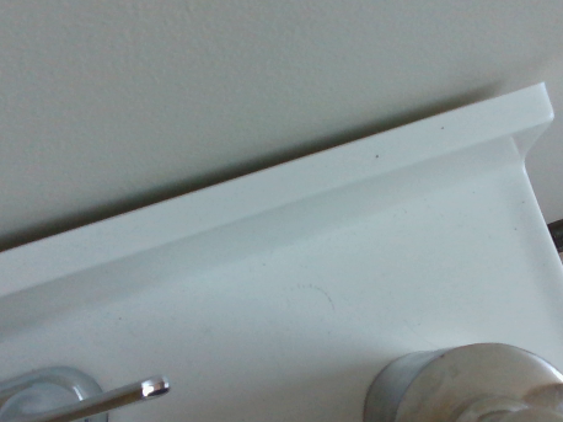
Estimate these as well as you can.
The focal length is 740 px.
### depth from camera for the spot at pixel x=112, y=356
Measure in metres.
0.392 metres.

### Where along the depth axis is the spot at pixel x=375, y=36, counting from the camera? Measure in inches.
10.6 inches.

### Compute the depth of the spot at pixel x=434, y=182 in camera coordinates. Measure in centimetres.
40.0 centimetres.

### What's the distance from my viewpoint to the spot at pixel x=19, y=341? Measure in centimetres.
39.3 centimetres.

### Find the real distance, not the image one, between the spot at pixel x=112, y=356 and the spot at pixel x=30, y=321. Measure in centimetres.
4.4 centimetres.

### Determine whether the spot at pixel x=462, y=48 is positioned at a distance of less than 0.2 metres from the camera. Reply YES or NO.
NO.

